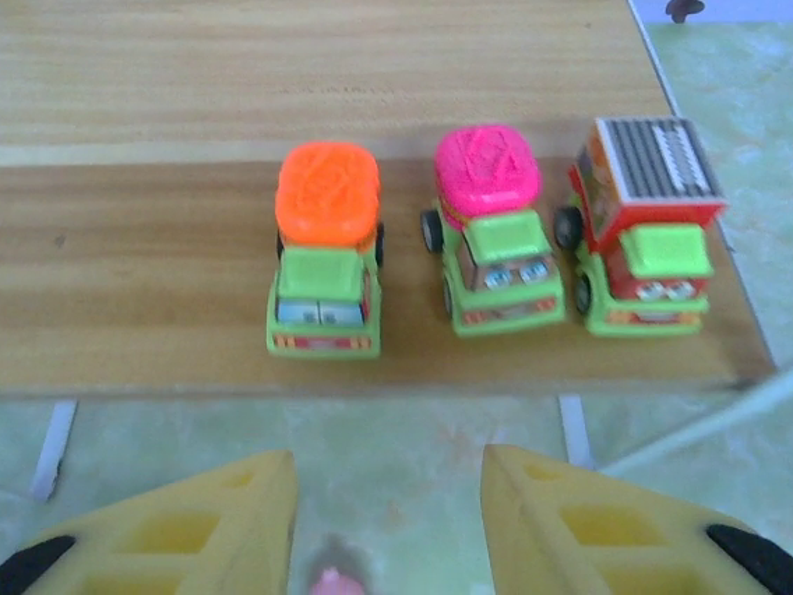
Relative to the end effector, the truck at (324, 302) falls on the left.
Along where the gripper points, the separation between its tips and the truck at (324, 302) is 1.7 inches.
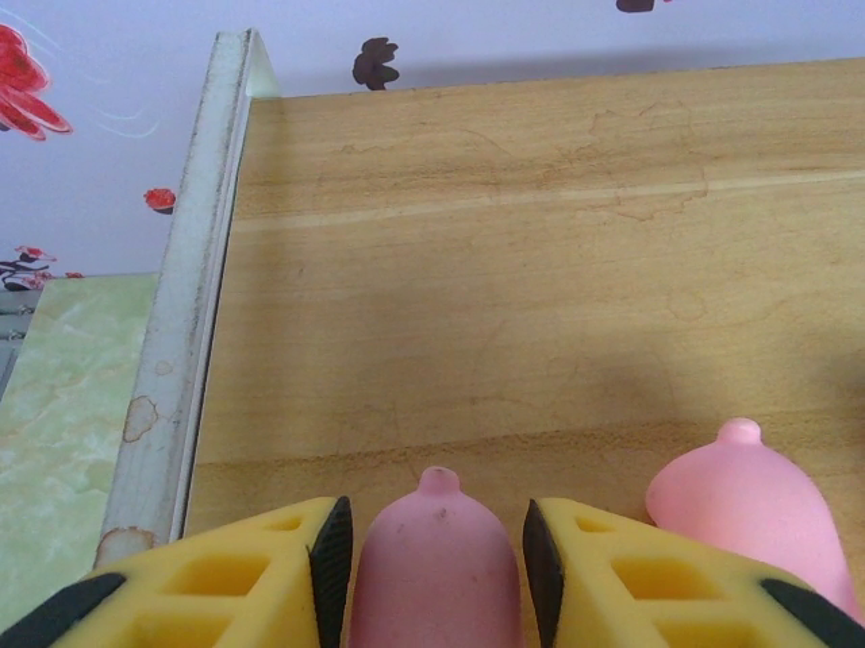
Relative to the end effector, the wooden board at (527, 286) falls on the right.
Along where the gripper points, the separation between its tips and the wooden board at (527, 286) is 2.3 inches.
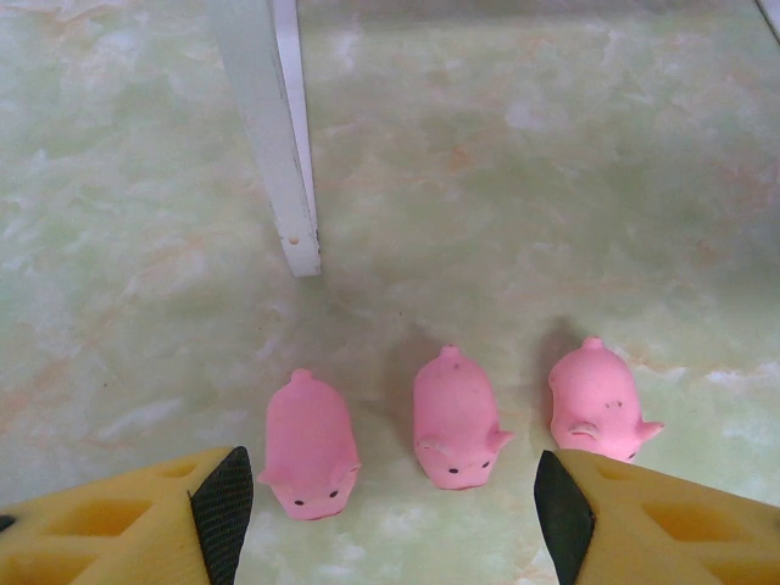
Relative to the end effector, the white shelf leg at (266, 78) falls on the left.
Along where the gripper points, the separation between its tips and the pink-topped toy at (312, 463) is 1.5 inches.
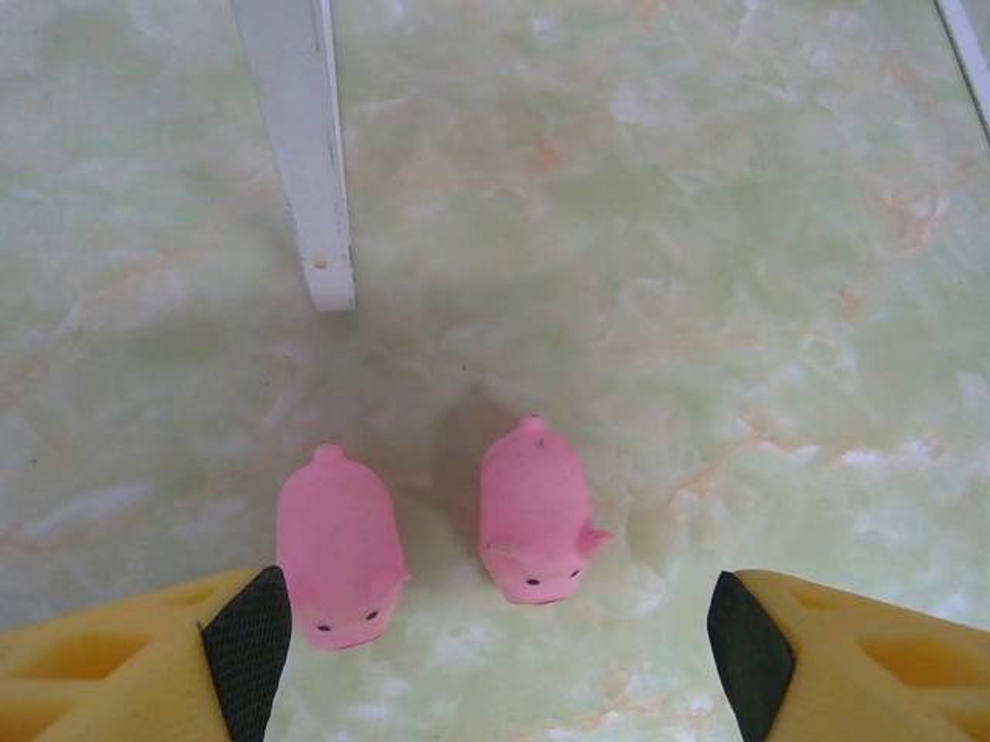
Relative to the end effector, the pink pig toy at (342, 560) falls on the left.
Along where the gripper points, the separation between its tips and the pink pig toy at (342, 560) is 1.3 inches.
